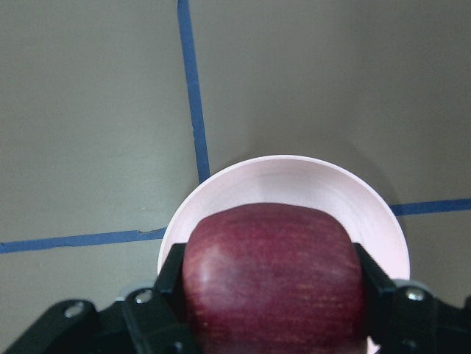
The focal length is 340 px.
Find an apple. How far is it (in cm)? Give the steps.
Position in the image: (274, 282)
Edge pixels: (182, 278), (361, 278)
Size in the image = 361 − 182 = 179 px
Physical size ≈ 6.5 cm
Depth = focal length × physical size ÷ size in the image = 340 × 6.5 ÷ 179 = 12.3 cm
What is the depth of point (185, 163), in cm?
28.8
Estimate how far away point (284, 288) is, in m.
0.120
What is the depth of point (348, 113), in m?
0.276
